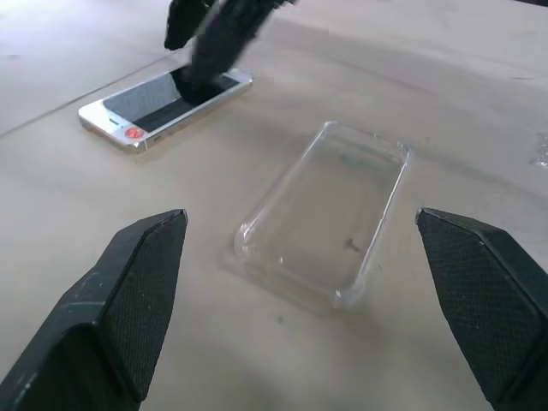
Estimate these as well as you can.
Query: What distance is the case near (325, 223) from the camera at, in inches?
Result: about 6.4 in
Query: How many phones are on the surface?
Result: One
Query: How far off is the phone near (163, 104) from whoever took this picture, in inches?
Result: about 8.8 in
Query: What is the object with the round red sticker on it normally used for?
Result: Making calls and sending messages
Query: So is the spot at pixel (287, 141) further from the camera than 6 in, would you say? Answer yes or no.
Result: yes
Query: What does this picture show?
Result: A clear plastic case lies on a pale surface between two dark gripper fingers, with a phone behind it and another dark gripper-like object reaching over the phone.
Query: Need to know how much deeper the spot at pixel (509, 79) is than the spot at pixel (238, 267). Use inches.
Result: about 6.3 in
